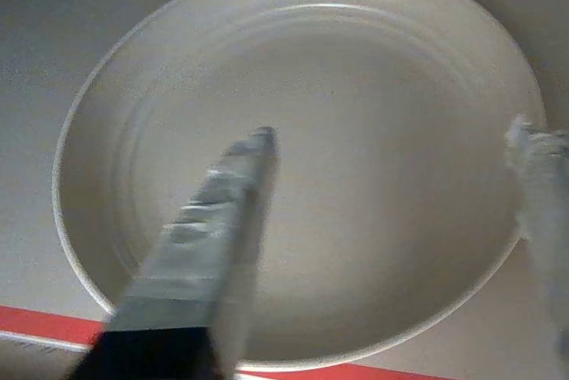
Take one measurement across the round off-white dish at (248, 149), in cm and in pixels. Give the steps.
Real span: about 19.3 cm
Edge pixels: (72, 108), (514, 212)
Span in pixels = sqrt((514 - 72)^2 + (212 - 108)^2) = 454 px
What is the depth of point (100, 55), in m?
0.28
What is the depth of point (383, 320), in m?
0.18
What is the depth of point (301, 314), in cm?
19.0
